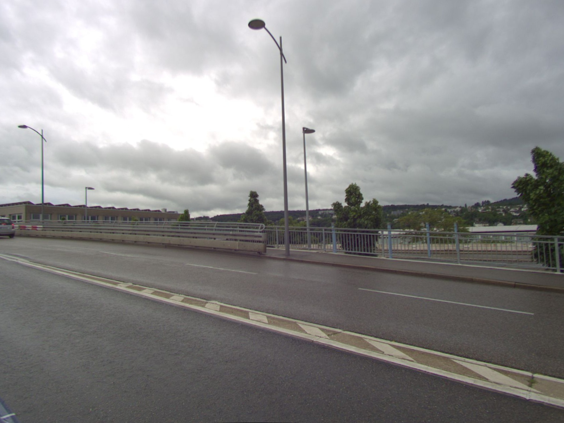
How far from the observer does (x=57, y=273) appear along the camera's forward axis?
9.06 metres

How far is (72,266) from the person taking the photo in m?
11.0

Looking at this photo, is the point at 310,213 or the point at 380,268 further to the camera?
the point at 310,213

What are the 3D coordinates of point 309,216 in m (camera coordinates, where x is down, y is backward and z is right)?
(0.26, -17.12, 1.32)

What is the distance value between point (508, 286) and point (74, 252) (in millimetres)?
15686

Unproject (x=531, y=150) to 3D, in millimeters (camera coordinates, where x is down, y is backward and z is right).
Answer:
(-1877, -11674, 7843)

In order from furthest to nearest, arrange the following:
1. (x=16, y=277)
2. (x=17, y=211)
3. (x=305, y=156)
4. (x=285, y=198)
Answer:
(x=17, y=211), (x=305, y=156), (x=285, y=198), (x=16, y=277)

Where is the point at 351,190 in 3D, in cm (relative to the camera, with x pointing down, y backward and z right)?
(-86, -1520, 295)

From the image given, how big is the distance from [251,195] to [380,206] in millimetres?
6702

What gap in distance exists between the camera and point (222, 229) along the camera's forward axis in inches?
606

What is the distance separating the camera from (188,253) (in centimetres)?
1480

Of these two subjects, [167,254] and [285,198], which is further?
[167,254]

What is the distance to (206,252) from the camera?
15389 mm

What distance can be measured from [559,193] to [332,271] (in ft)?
23.4

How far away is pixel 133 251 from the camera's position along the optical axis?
1604cm

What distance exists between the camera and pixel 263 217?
17.9 metres

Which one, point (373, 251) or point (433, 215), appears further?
point (433, 215)

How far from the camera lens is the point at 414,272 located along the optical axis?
1029 centimetres

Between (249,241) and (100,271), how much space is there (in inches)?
245

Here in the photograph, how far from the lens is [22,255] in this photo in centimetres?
1351

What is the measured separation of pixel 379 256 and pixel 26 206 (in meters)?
64.6

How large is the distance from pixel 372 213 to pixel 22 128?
2798 centimetres

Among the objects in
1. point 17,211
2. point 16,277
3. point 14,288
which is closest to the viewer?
point 14,288
